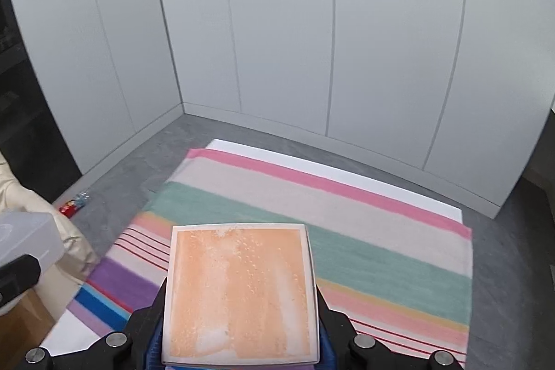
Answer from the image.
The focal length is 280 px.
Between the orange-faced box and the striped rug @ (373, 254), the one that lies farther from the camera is the striped rug.
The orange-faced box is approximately fifty millimetres in width.
